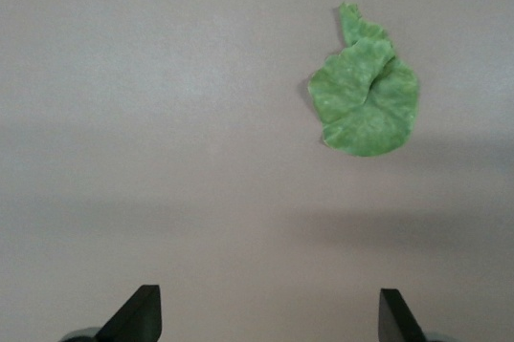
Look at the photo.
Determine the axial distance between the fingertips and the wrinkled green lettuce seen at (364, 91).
About 19.9 centimetres
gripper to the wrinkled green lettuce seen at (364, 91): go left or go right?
Right
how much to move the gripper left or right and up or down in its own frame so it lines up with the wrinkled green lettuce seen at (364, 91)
7.7 centimetres to the right and 11.7 centimetres up
